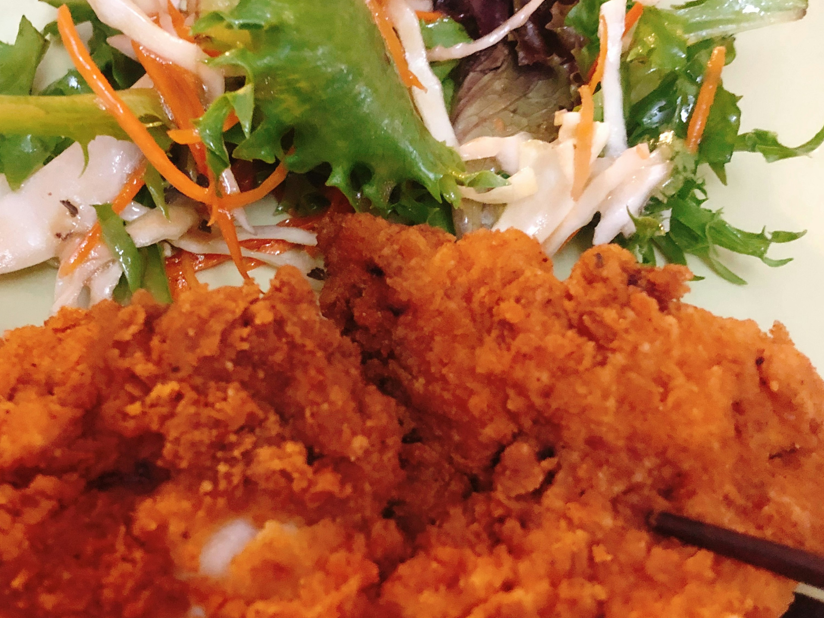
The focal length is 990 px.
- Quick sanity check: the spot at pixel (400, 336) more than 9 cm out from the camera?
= Yes
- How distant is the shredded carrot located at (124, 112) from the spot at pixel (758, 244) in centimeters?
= 12.8
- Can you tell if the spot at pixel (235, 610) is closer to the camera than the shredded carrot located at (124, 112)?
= Yes
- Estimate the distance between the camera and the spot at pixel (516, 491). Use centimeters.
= 15.2
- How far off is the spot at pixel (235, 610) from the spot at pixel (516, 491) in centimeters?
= 4.6
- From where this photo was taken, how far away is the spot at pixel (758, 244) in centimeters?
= 19.6
